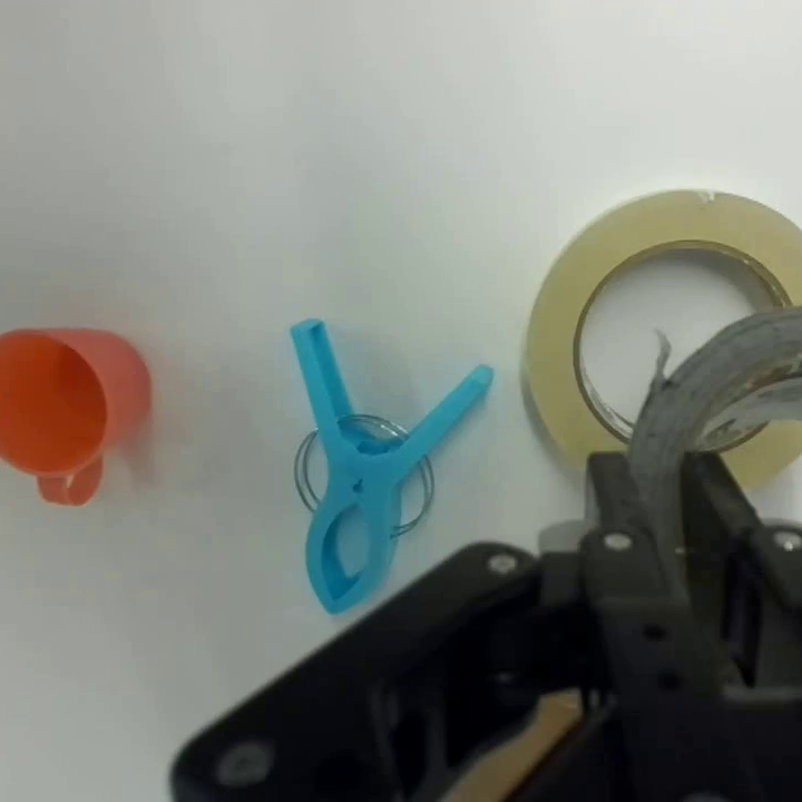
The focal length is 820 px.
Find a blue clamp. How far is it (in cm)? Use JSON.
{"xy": [365, 475], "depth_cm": 32.5}
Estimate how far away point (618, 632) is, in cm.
9.8
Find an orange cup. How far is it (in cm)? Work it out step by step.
Location: (58, 382)
Edge pixels: (10, 463), (97, 330)
Size in pixels = sqrt((97 - 10)**2 + (463 - 330)**2) = 159 px
Real size ~ 6.1 cm
Distance = focal length * real size / size in pixels = 820 * 6.1 / 159 = 31.5 cm
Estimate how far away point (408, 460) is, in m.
0.32
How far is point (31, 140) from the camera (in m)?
0.32
